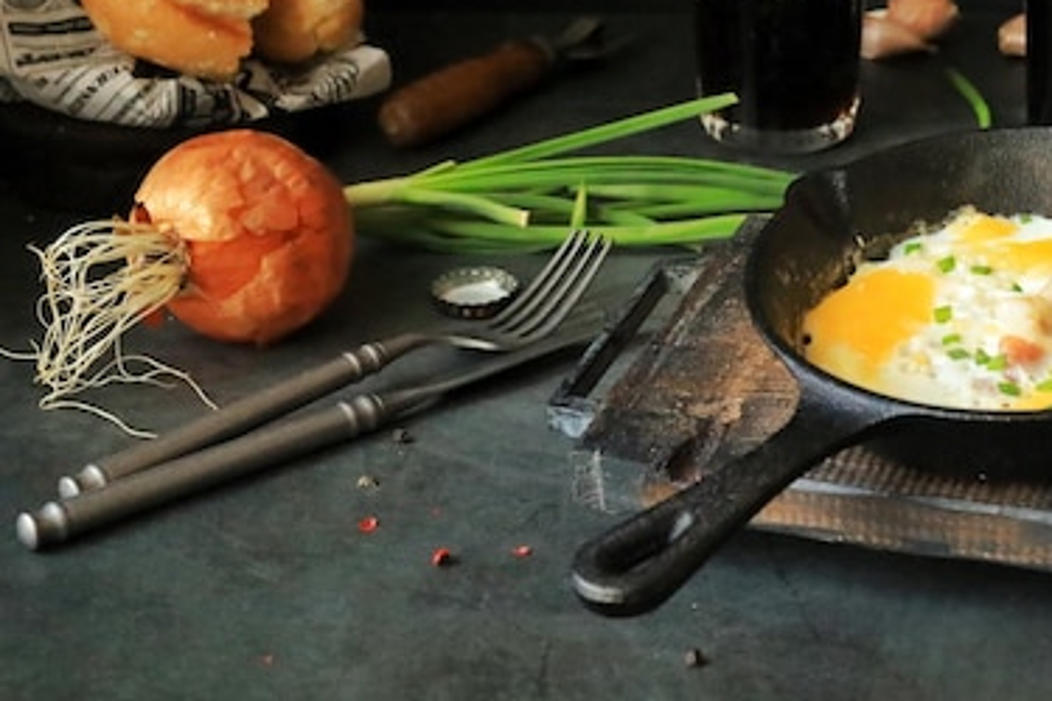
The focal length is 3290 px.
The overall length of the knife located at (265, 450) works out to 21.6 cm.
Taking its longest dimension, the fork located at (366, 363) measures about 23.0 cm.
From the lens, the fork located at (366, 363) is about 121.7 cm away.
